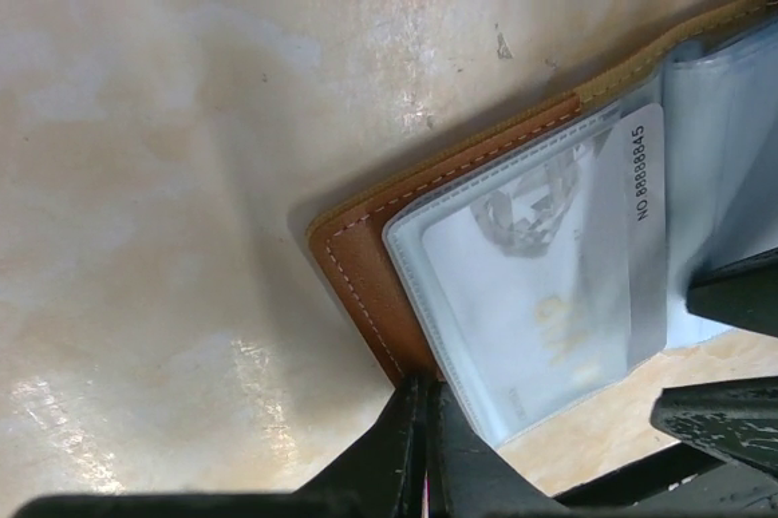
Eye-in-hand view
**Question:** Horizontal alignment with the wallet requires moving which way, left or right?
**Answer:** right

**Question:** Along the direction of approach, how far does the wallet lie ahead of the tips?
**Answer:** 0.9 centimetres

